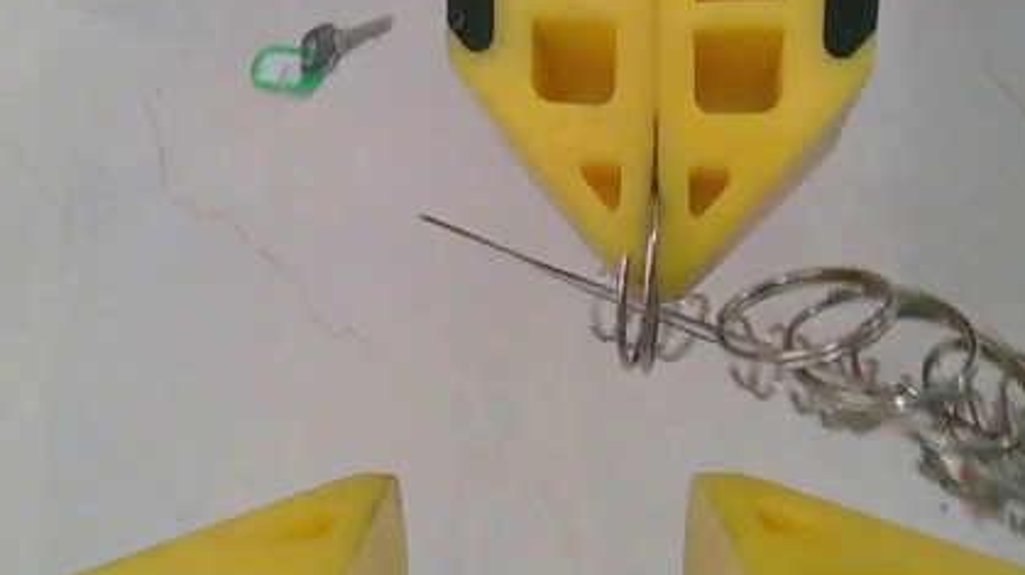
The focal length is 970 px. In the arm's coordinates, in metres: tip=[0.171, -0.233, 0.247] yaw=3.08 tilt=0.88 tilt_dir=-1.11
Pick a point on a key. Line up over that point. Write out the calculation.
Key: pixel (309, 55)
Spot straight below the gripper: (951, 466)
Gap right in the picture ≈ -0.260 m
Gap up in the picture ≈ 0.187 m
Picture right, in the arm's axes = (cos(yaw), sin(yaw)) = (cos(3.08), sin(3.08)) = (-0.998, 0.062)
Picture up, in the arm's axes = (-sin(yaw), cos(yaw)) = (-0.062, -0.998)
Move = gap right × picture right + gap up × picture up = -0.260 × (-0.998, 0.062) + 0.187 × (-0.062, -0.998) = (0.248, -0.203) m
Goal = tip + move = (0.171, -0.233) + (0.248, -0.203) = (0.419, -0.436) m
Length of the move = √(0.248² + (-0.203)²) = 0.320 m
Lined up before the move (within 0.02 m)? 0.320 ≥ 0.02, so no
